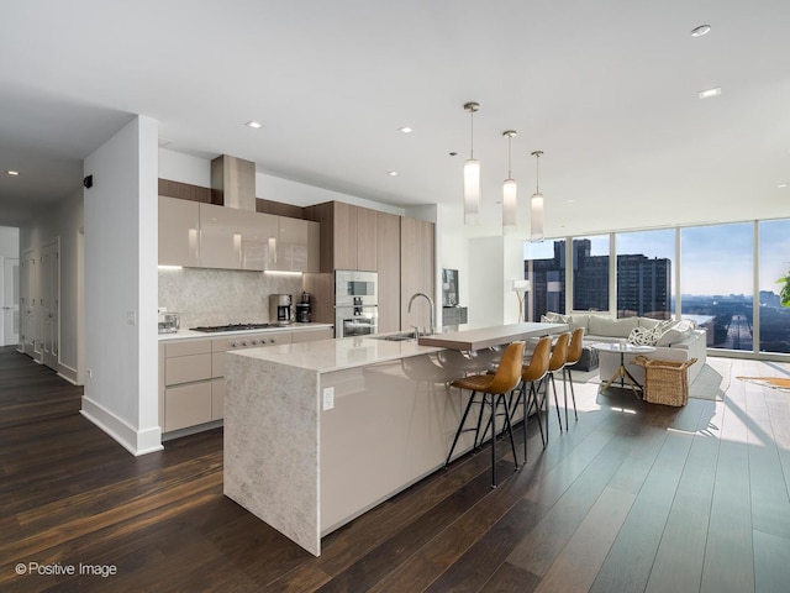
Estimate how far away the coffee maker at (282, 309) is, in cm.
499.2
